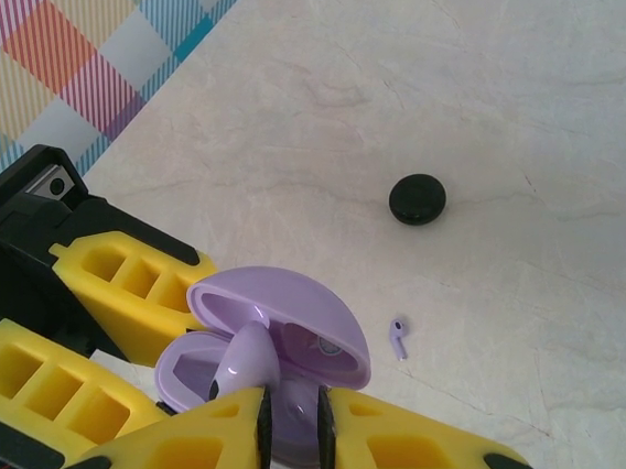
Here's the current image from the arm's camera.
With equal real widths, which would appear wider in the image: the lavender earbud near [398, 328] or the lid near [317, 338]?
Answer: the lid
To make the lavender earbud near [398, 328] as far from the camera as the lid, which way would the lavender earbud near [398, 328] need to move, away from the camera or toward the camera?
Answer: toward the camera
